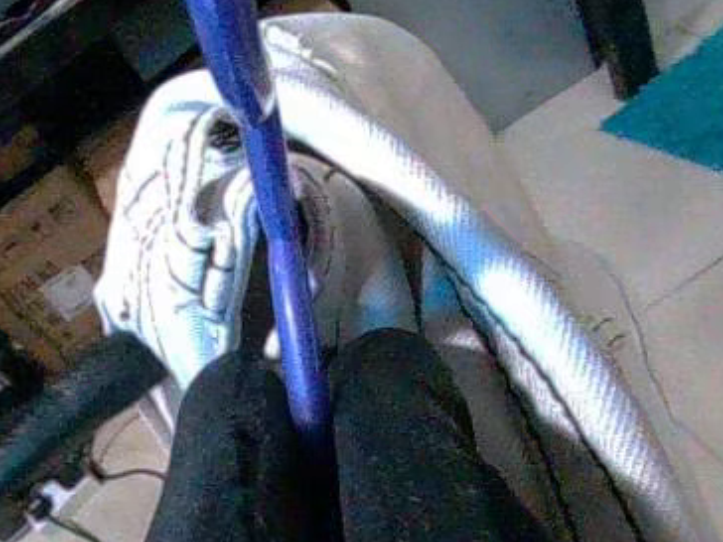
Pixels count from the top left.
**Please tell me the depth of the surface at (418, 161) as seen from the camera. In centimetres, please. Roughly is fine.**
Looks like 11 centimetres.

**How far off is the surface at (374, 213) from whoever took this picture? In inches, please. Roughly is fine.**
Around 4 inches.

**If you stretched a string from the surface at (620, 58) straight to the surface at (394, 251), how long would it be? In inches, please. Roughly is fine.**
They're about 53 inches apart.

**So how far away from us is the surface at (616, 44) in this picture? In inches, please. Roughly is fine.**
The depth is 52 inches.

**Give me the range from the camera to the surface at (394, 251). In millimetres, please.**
It's about 115 millimetres away.

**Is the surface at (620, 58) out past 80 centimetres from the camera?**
yes

